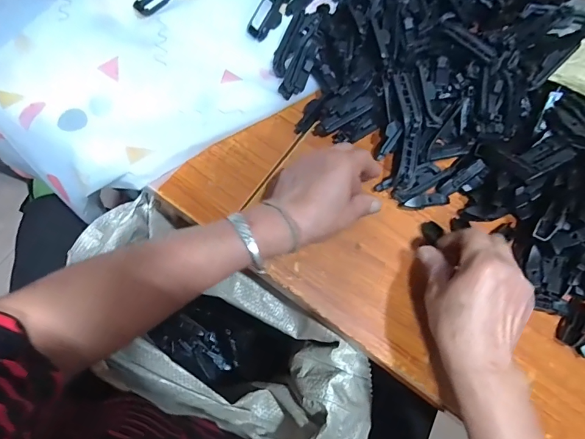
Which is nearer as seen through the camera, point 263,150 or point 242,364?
point 263,150

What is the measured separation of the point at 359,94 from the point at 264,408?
397mm

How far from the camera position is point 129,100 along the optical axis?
41.7 centimetres

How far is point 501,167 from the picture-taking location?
1.423 ft

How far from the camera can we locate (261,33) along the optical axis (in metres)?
0.479

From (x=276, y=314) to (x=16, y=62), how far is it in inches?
15.95

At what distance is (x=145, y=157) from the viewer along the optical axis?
0.405 metres

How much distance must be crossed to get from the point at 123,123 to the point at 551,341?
50.5 centimetres

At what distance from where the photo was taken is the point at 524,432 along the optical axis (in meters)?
0.285

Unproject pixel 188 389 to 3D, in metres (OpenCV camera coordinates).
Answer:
(-0.122, 0.200, 0.431)

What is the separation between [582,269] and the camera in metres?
0.410

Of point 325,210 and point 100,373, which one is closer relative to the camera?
point 325,210

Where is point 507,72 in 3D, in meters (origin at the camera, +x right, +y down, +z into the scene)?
(0.216, -0.147, 0.426)

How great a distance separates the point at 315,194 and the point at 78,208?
29.5 cm

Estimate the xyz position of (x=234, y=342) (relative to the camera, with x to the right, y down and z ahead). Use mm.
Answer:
(-105, 221, 670)

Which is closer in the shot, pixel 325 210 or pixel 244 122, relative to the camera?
pixel 325 210

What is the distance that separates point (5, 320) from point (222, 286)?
265 mm

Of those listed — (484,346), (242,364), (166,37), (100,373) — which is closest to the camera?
(484,346)

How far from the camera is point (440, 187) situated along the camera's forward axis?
17.62 inches

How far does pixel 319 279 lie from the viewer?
1.344 feet

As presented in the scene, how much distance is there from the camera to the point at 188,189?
1.359 ft

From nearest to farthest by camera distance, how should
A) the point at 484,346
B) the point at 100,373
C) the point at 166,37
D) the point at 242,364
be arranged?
the point at 484,346 → the point at 100,373 → the point at 166,37 → the point at 242,364

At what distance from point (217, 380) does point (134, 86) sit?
18.20 inches
